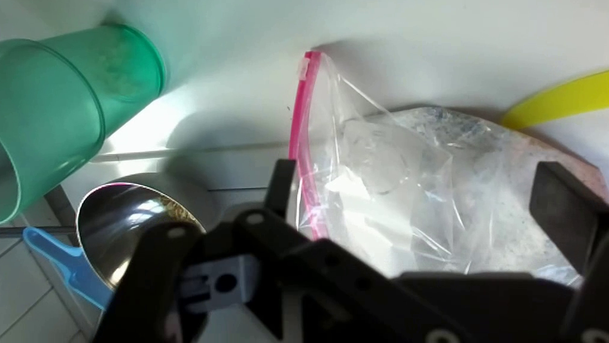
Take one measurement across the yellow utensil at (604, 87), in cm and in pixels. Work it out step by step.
Actual span ≈ 2.3 cm
Edges: (601, 72), (608, 108)
Apparent span = √((608 - 601)² + (108 - 72)²) = 37 px
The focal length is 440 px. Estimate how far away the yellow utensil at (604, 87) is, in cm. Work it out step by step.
Distance from the camera = focal length × actual span / apparent span = 440 × 2.3 / 37 = 27.4 cm
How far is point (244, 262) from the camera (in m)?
0.111
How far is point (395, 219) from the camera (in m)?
0.253
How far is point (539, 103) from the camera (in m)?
0.271
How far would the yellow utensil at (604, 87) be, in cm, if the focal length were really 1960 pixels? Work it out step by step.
Distance from the camera = focal length × actual span / apparent span = 1960 × 2.3 / 37 = 121.8 cm
